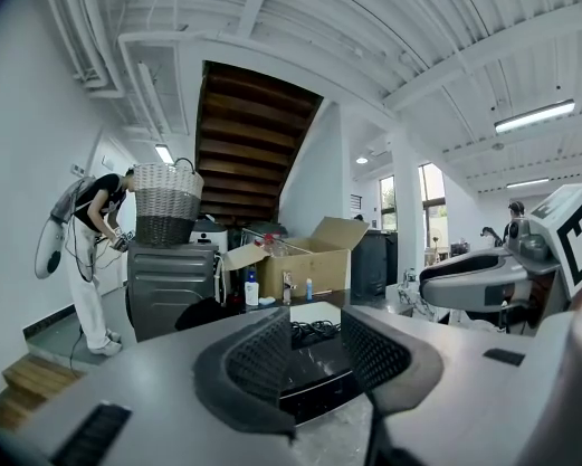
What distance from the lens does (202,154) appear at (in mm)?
1923

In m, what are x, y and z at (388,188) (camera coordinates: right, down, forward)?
(2.921, -1.360, 4.484)

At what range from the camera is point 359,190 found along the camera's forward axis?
4453 mm

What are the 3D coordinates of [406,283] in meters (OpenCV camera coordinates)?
(1.019, 0.468, 1.278)

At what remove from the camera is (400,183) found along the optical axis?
5.531ft

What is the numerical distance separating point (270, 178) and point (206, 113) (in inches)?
46.22

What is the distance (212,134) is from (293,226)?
156.3 cm

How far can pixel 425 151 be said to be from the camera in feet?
6.498

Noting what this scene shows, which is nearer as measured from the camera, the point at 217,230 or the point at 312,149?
the point at 217,230

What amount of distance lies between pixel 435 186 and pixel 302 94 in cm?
521.5

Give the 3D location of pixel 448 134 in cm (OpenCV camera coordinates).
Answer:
(249.3, -160.2, 177.0)

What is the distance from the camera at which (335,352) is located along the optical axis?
440 millimetres

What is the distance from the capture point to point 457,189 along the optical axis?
348.9cm

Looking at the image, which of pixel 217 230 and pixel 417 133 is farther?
pixel 417 133

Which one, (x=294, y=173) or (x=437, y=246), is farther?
(x=437, y=246)

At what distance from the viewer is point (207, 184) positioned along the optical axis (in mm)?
2239

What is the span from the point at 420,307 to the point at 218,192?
2814 millimetres

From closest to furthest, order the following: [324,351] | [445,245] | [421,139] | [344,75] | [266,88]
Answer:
[324,351] < [344,75] < [266,88] < [421,139] < [445,245]

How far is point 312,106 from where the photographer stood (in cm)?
161.7

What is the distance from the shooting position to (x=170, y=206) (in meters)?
0.800

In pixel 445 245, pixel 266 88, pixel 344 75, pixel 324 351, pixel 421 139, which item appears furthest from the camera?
pixel 445 245

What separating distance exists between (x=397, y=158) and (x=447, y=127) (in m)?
1.241

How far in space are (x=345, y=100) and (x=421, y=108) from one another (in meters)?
1.143
